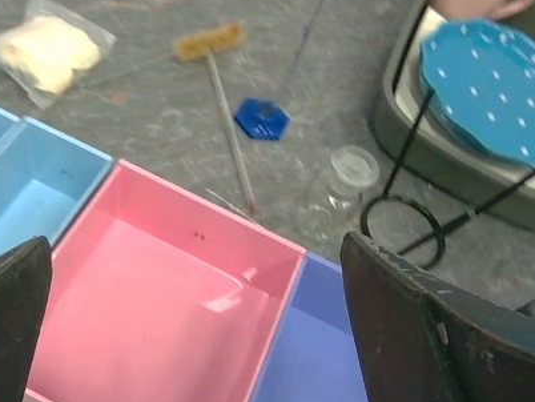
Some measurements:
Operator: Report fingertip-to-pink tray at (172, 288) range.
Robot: approximately 10.6 inches
